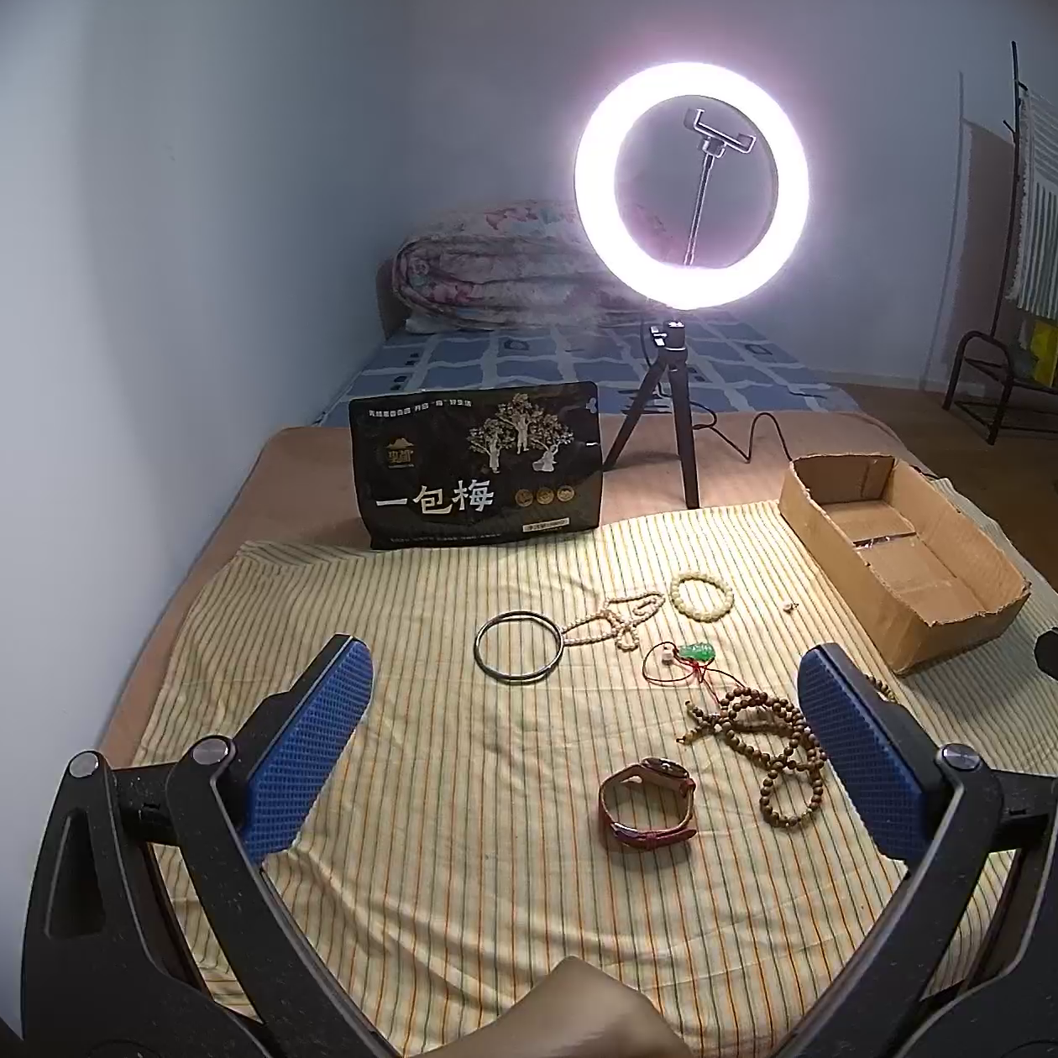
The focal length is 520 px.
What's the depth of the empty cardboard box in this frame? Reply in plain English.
The camera is separated from the empty cardboard box by 0.477 meters.
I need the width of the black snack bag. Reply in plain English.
From the image, the width of the black snack bag is estimated at 0.149 meters.
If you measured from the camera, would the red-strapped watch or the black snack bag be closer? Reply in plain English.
From the camera's viewpoint, the closer of the red-strapped watch and the black snack bag is the red-strapped watch.
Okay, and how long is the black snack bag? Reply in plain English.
Tip to tip, the black snack bag measures about 0.238 meters.
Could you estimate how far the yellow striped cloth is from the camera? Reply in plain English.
The photo places the yellow striped cloth at a depth of 0.274 meters.
